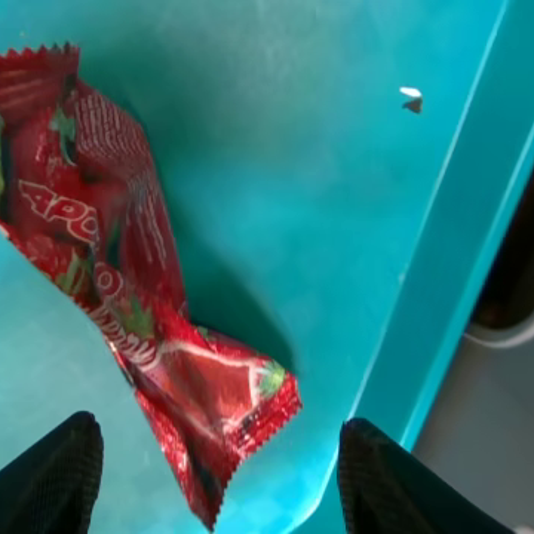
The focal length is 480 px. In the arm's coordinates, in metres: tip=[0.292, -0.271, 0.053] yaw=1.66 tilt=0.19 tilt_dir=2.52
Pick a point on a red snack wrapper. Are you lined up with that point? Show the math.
Red snack wrapper: at (48, 147)
Going straight down, the gripper lands at: (202, 359)
Gap right in the picture ~ -0.029 m
Gap up in the picture ~ 0.055 m
Picture right, in the arm's axes = (cos(yaw), sin(yaw)) = (cos(1.66), sin(1.66)) = (-0.089, 0.996)
Picture up, in the arm's axes = (-sin(yaw), cos(yaw)) = (-0.996, -0.089)
Move = gap right * picture right + gap up * picture up = -0.029 * (-0.089, 0.996) + 0.055 * (-0.996, -0.089) = (-0.052, -0.034) m
Goal = tip + move = (0.292, -0.271) + (-0.052, -0.034) = (0.240, -0.305) m
Length of the move = sqrt((-0.052)**2 + (-0.034)**2) = 0.062 m
Lined up (within 0.02 m)? 0.062 >= 0.02, so no
